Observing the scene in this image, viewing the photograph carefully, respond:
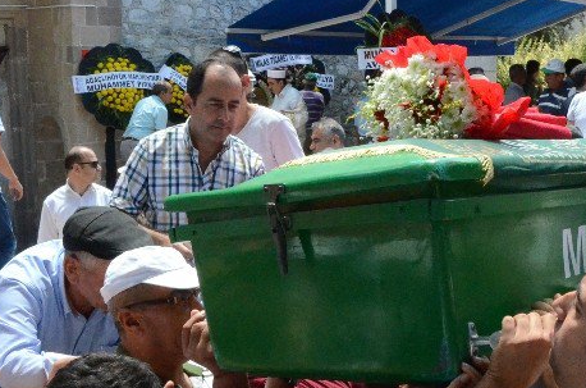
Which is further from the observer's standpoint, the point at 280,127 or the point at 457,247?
the point at 280,127

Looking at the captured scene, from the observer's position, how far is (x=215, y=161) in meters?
4.86

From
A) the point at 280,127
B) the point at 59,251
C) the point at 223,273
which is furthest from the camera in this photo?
the point at 280,127

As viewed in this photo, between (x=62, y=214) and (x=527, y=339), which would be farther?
(x=62, y=214)

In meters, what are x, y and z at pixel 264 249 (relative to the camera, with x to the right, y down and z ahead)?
(-0.06, 0.12, 2.48)

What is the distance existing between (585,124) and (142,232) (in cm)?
667

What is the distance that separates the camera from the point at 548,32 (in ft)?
81.6

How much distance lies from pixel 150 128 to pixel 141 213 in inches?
253

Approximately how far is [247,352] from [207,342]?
0.20m

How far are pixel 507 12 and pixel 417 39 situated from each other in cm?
1005

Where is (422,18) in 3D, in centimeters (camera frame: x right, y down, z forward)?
(137, -184, 1175)

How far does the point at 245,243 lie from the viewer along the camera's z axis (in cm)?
252

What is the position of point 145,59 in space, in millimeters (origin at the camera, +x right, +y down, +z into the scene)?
(-1585, -1448, 12346)

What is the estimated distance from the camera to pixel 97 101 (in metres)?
11.8

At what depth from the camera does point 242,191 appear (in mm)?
2481

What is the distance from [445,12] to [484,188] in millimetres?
9684

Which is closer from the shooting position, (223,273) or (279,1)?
(223,273)

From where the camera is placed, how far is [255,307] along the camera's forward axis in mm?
2530

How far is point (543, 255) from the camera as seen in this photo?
247 centimetres

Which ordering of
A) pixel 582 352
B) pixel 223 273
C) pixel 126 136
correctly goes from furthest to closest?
pixel 126 136
pixel 223 273
pixel 582 352

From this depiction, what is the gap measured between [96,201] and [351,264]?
4.53 meters

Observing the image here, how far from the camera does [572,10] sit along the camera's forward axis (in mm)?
12588

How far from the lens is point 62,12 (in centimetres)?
1190
